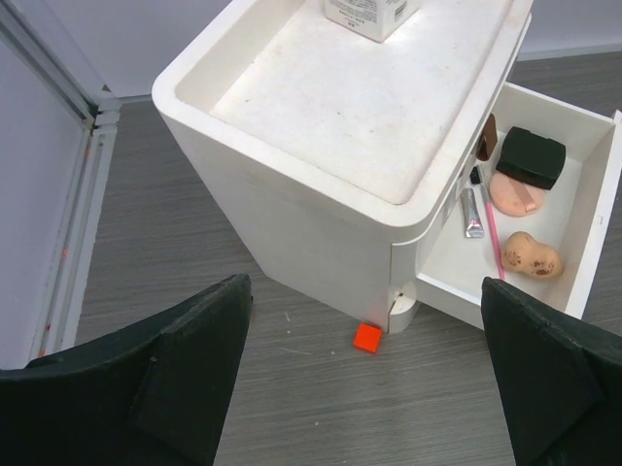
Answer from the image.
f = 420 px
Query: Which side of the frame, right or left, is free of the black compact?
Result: Left
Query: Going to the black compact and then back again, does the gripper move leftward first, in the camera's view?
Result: No
